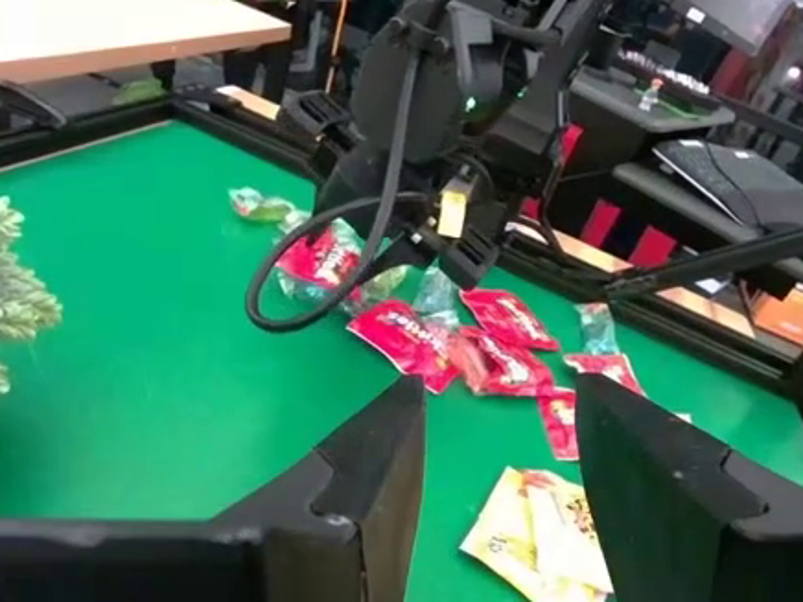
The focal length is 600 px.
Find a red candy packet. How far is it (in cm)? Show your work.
Pixel: (387, 324)
Endpoints: (366, 309), (456, 377)
Size in pixels = √((456 - 366)² + (377 - 309)²) = 113 px
Physical size ≈ 8.6 cm
Distance from the camera = focal length × physical size / size in pixels = 600 × 8.6 / 113 = 45.7 cm
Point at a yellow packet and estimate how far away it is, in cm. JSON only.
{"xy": [498, 540], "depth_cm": 32.9}
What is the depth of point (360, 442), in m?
0.076
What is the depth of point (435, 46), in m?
0.287
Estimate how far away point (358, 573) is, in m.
0.061
